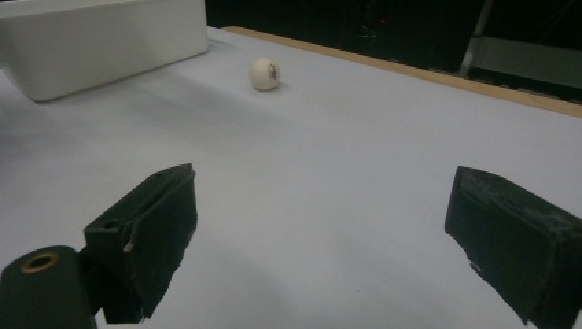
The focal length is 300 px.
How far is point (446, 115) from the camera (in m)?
0.339
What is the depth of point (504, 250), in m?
0.065
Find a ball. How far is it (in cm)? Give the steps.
Position in the image: (265, 71)
Endpoints: (264, 58), (264, 89)
Span in the image = 89 - 58 = 31 px
Real span ≈ 3.8 cm
Distance = focal length · real span / span in the image = 300 · 3.8 / 31 = 36.8 cm
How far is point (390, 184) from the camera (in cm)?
25.0
